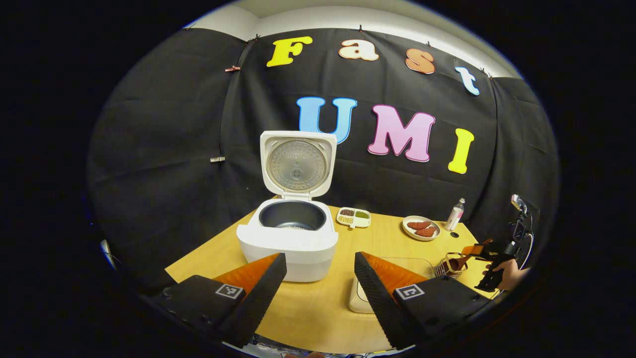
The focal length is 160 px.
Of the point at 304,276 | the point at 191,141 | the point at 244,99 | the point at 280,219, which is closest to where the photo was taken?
the point at 304,276

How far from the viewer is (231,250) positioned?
43.1cm

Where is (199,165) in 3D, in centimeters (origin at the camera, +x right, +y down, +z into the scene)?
(-72.7, -11.6, 73.9)

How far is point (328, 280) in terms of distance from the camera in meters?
0.368

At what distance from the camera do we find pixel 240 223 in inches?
23.94

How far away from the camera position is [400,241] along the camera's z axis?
0.554 meters

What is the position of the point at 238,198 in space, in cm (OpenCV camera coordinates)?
(-57.7, 12.5, 99.2)

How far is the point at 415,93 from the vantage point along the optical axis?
617 millimetres

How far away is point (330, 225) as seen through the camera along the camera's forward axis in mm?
432

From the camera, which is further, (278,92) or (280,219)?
(278,92)

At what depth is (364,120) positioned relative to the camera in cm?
73.8

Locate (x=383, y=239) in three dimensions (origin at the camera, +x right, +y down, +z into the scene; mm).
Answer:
(253, 265, 575)

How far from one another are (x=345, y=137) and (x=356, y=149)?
9.0cm

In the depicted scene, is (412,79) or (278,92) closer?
(412,79)

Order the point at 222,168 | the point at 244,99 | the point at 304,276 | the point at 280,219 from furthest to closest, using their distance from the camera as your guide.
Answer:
the point at 222,168, the point at 244,99, the point at 280,219, the point at 304,276

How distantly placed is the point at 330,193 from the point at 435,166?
0.641 m

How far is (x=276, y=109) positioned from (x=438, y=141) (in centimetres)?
95.2

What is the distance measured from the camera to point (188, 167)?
0.665 metres

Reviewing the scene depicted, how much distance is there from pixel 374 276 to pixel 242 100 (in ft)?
3.683

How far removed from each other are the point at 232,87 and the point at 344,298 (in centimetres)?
132.3

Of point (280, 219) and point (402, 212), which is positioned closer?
point (280, 219)

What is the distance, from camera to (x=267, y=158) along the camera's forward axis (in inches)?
19.82

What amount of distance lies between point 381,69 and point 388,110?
0.941 feet
